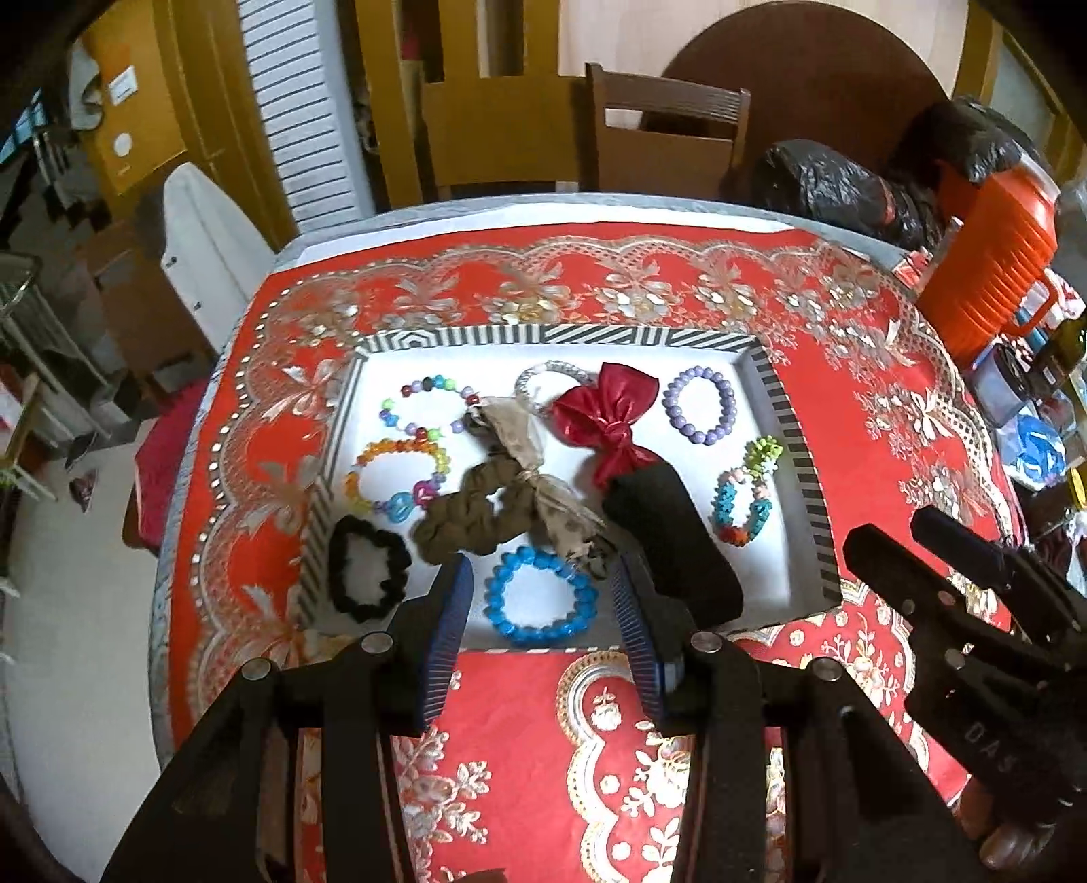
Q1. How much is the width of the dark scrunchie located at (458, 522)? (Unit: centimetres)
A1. 4.3 centimetres.

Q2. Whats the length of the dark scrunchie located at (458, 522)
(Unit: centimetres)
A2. 7.8 centimetres.

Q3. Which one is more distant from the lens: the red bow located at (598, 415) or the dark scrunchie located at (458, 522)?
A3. The red bow.

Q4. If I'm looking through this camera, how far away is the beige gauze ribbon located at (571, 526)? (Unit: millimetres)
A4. 228 millimetres.

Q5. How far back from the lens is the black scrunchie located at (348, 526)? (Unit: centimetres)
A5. 25.4 centimetres.

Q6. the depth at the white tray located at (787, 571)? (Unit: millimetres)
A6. 249 millimetres.

